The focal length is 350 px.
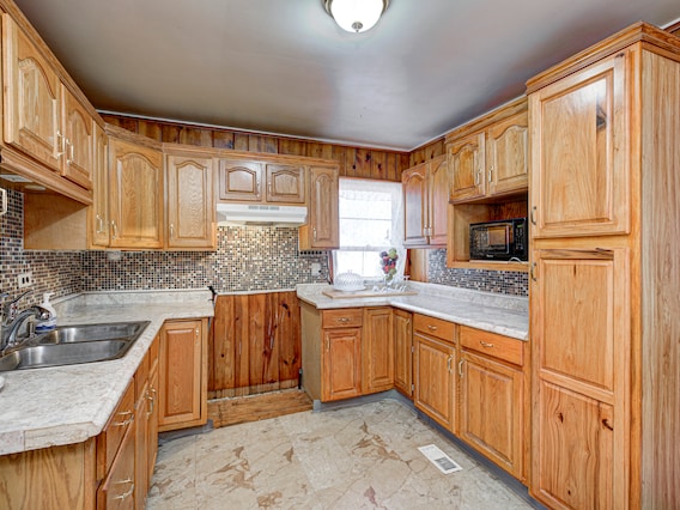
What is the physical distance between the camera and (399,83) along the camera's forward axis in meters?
2.50

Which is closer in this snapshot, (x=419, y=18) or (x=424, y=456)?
(x=419, y=18)

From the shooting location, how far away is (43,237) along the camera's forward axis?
204 centimetres

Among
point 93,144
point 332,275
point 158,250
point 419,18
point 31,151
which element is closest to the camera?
point 31,151

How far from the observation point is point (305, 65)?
2244 mm

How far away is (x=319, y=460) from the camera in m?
2.28

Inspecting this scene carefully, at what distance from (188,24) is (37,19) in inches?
30.0

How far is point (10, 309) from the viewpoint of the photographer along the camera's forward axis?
168 cm

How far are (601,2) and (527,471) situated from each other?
2.39 m

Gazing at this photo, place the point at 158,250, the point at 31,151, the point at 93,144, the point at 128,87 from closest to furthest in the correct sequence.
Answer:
the point at 31,151 < the point at 93,144 < the point at 128,87 < the point at 158,250

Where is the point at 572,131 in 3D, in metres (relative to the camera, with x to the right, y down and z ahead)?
(1.08, -0.58, 1.64)

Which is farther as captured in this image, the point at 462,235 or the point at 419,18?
the point at 462,235

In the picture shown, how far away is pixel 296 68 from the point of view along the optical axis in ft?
7.50

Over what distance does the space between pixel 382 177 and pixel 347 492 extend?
9.87 ft

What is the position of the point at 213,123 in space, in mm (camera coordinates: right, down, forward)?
(-1175, -1215, 3208)

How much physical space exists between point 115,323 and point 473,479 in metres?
2.35

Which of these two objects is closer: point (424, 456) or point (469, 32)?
point (469, 32)

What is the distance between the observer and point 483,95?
2.71 m

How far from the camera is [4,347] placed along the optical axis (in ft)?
5.16

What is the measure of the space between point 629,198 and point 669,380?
2.60 feet

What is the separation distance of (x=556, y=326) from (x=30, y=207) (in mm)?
2960

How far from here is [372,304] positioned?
2.99 metres

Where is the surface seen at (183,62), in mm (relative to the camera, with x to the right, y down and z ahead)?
(-997, -1222, 2199)
